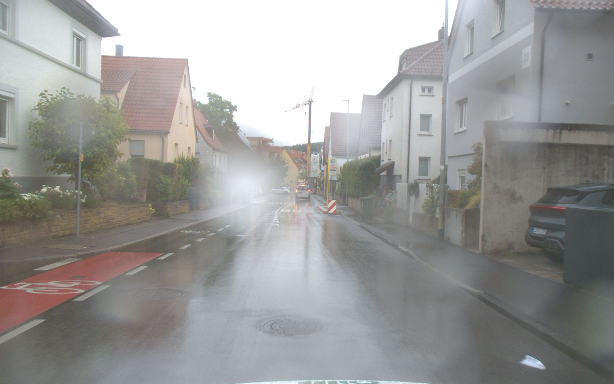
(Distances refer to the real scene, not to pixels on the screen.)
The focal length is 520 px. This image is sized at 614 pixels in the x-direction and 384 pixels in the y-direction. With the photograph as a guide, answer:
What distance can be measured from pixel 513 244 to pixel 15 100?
14.0 metres

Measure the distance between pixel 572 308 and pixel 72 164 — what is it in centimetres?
1394

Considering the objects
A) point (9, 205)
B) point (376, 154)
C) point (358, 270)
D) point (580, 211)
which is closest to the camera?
point (580, 211)

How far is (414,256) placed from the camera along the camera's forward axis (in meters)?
11.7

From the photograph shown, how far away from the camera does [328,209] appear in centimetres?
3160

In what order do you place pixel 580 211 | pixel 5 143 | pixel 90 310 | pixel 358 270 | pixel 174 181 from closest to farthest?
pixel 580 211
pixel 5 143
pixel 90 310
pixel 174 181
pixel 358 270

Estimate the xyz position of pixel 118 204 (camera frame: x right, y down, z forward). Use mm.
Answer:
(-6888, 546, 18355)

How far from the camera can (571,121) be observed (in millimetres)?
14287

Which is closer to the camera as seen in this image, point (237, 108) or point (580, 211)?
point (580, 211)

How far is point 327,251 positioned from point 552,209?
22604mm

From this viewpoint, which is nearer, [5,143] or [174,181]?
[5,143]

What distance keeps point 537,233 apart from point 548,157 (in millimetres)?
2423

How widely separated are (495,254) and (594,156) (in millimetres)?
3131

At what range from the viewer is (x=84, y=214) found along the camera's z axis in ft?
48.6

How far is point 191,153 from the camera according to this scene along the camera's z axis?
38.4 metres

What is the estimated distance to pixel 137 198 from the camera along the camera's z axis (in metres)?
20.3

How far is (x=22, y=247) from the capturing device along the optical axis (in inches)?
438

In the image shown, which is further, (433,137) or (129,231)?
(433,137)

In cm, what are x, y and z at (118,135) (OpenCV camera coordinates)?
(-616, -161, 1641)

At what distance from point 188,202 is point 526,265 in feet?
71.1

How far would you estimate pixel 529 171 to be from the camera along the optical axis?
11.6m

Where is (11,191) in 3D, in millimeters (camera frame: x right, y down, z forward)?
(-6573, 49, 11316)

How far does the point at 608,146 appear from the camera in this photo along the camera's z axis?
1158 centimetres
